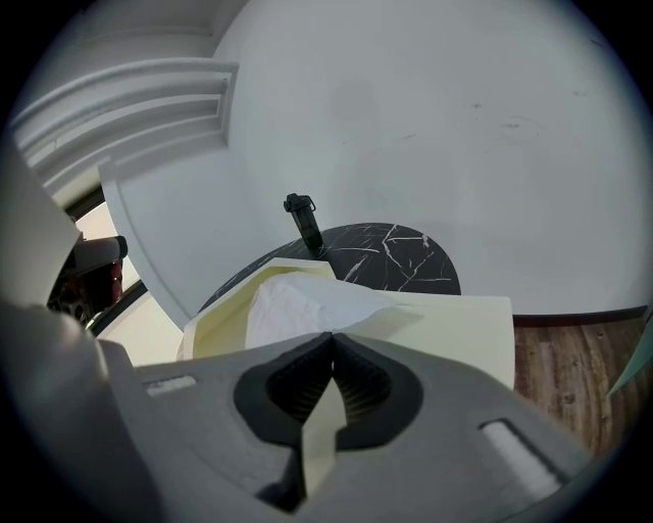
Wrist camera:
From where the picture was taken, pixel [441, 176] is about 19.1 inches away.
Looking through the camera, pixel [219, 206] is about 44.1 inches away.
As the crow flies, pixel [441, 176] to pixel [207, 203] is 60.5 inches.
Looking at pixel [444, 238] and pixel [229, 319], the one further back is pixel [444, 238].
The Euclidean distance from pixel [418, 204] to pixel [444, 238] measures 7.5 inches.
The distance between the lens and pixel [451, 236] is 22.4 inches.
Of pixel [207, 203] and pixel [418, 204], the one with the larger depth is pixel [207, 203].
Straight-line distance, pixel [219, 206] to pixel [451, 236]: 62.6 inches.
